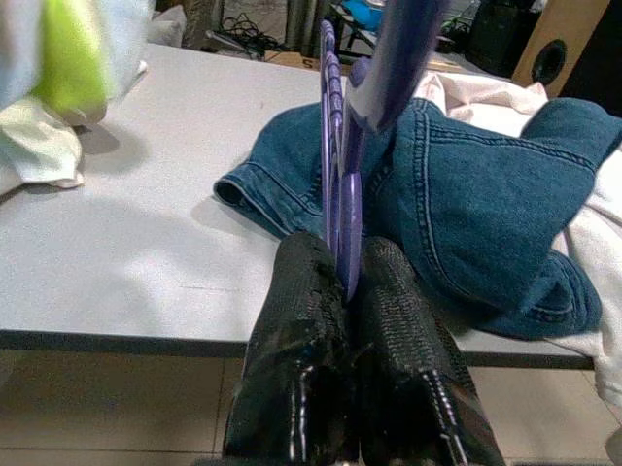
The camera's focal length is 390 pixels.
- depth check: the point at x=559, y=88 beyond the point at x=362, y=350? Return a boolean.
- True
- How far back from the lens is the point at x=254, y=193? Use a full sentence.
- The z-distance from the camera to the point at x=254, y=193 is 30.7 centimetres.
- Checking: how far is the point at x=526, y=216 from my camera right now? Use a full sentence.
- The point at x=526, y=216 lies at roughly 22.0 centimetres from the camera.
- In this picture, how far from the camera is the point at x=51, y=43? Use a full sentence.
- Relative to the camera, the point at x=51, y=43 sits at a depth of 24.1 centimetres.
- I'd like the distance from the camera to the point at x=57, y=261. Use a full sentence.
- The point at x=57, y=261 sits 24.6 centimetres from the camera.
